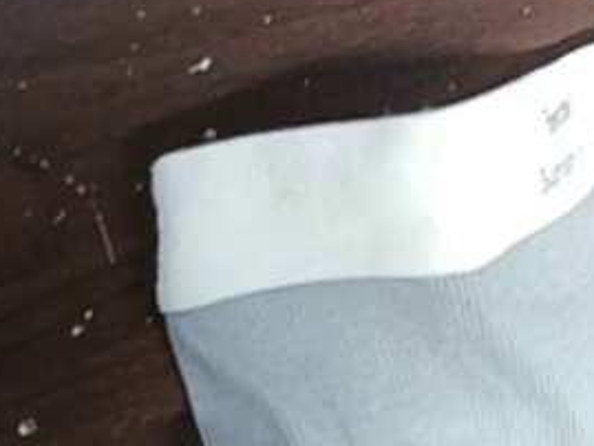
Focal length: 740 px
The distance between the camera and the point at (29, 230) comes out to 7 in.
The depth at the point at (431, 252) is 8 in.
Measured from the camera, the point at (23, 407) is 7 in away.
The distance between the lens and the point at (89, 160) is 7 in.
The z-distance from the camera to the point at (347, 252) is 7 in.
